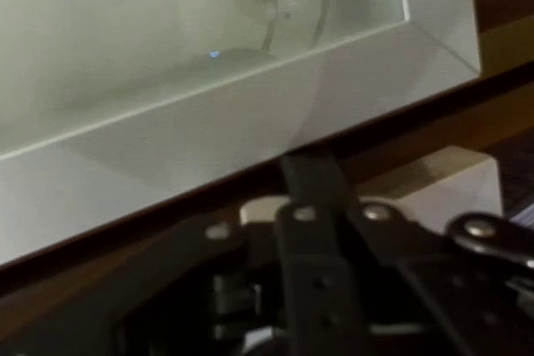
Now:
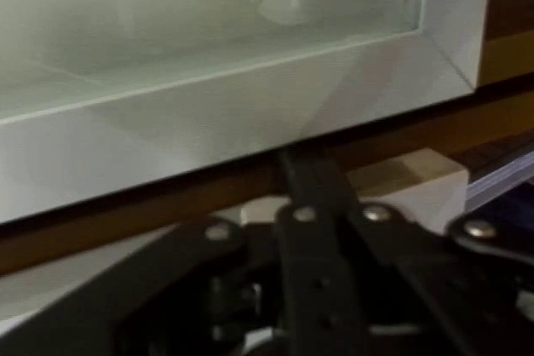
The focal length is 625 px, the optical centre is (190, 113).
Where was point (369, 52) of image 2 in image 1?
[357, 48]
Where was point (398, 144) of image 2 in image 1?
[418, 144]
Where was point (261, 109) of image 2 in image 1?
[256, 118]
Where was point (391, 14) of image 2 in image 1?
[375, 11]
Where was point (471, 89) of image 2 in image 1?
[476, 73]
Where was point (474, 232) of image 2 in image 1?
on the gripper
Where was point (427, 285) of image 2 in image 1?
on the gripper
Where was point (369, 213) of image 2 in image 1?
on the gripper
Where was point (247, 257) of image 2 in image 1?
on the gripper
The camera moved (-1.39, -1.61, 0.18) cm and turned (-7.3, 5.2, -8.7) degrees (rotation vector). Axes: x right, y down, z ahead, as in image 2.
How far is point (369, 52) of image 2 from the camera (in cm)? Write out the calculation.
In image 1: (357, 48)
Lens distortion: small
Corrected for the turn = (357, 48) rotated by (7.3, -5.2, 8.7) degrees = (314, -10)
Shift in y = -10 - 52 = -62 px
Pixels from centre = -10 - 113 = -123 px
Depth = (focal length * move down - pixels from centre * move ahead) / shift = (625 * (-1.61) - (-123) * 0.18) / (-62) = (-1006.25 - (-22.14)) / (-62) = -984.11 / (-62) = 15.9 cm
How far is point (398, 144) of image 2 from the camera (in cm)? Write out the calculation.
In image 1: (418, 144)
Lens distortion: small
Corrected for the turn = (418, 144) rotated by (7.3, -5.2, 8.7) degrees = (354, 94)
Shift in y = 94 - 144 = -50 px
Pixels from centre = 94 - 113 = -19 px
Depth = (focal length * move down - pixels from centre * move ahead) / shift = (625 * (-1.61) - (-19) * 0.18) / (-50) = (-1006.25 - (-3.42)) / (-50) = -1002.83 / (-50) = 20.1 cm
